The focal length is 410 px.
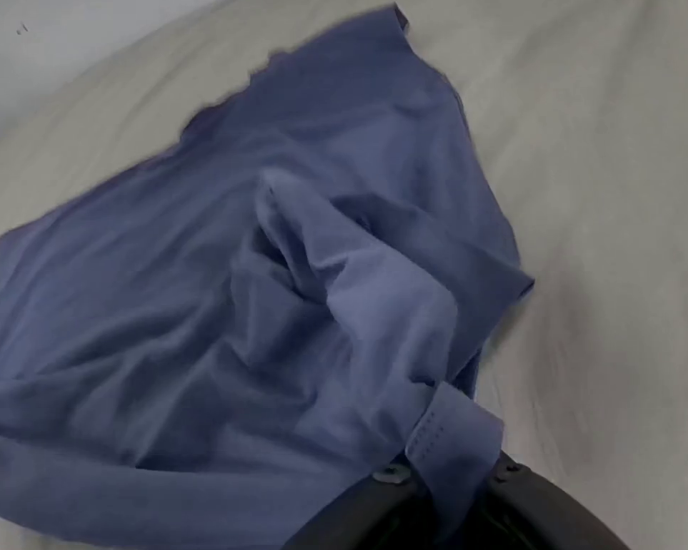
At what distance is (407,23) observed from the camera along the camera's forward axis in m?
0.35

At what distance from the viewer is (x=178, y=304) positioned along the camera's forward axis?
0.760 feet

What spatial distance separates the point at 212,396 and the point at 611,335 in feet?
0.62

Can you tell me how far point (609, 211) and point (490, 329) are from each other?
0.305 feet

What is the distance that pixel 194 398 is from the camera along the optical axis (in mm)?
191

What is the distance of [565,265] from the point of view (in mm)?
171

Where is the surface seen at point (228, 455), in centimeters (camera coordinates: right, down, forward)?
(-5.8, 8.3, 17.8)

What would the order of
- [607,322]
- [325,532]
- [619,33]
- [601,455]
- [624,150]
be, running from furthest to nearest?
[619,33] > [624,150] > [607,322] > [601,455] > [325,532]

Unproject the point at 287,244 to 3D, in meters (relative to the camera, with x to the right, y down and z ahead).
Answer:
(-0.029, -0.015, 0.206)

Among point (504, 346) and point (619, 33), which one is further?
point (619, 33)

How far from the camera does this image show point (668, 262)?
149 millimetres

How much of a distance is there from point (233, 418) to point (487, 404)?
117 mm

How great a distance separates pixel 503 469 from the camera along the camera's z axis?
0.08 m

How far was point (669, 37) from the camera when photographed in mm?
219

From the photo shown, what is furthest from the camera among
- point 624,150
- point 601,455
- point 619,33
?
point 619,33

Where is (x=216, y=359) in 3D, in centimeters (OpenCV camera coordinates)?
(-6.6, 4.2, 19.9)

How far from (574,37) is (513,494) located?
0.34 m

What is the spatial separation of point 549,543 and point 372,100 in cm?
28.3

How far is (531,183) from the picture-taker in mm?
201

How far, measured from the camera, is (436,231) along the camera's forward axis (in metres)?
0.19

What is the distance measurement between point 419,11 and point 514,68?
7.01 inches

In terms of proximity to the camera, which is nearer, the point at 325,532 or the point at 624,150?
the point at 325,532

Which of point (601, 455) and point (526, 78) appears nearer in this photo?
point (601, 455)
